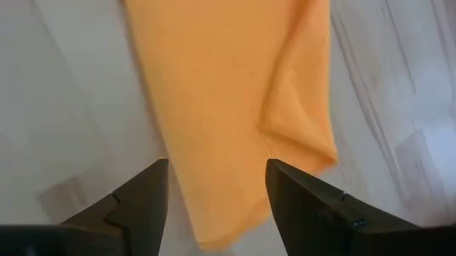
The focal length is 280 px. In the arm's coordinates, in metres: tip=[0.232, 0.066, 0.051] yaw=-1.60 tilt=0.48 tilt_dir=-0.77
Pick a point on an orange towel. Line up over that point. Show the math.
Orange towel: at (229, 22)
Where the gripper would land: (173, 148)
Error right in the picture ≈ 0.040 m
Error up in the picture ≈ 0.085 m
Picture right, in the arm's axes = (cos(yaw), sin(yaw)) = (cos(-1.60), sin(-1.60)) = (-0.029, -1.000)
Picture up, in the arm's axes = (-sin(yaw), cos(yaw)) = (1.000, -0.029)
Move = error right × picture right + error up × picture up = 0.040 × (-0.029, -1.000) + 0.085 × (1.000, -0.029) = (0.084, -0.042) m
New position = tip + move = (0.232, 0.066) + (0.084, -0.042) = (0.316, 0.024) m
Distance to move = √(0.084² + (-0.042)²) = 0.094 m
Lined up before moving (within 0.02 m)? 0.094 ≥ 0.02, so no
